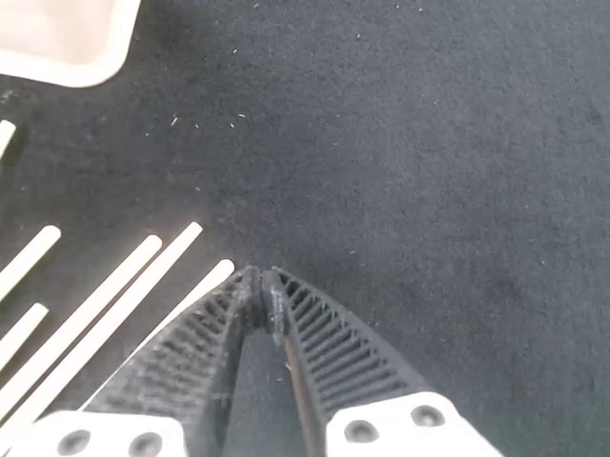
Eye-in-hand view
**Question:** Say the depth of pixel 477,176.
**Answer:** 7.2 inches

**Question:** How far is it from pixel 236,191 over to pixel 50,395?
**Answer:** 3.5 inches

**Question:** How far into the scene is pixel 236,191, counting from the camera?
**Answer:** 6.4 inches

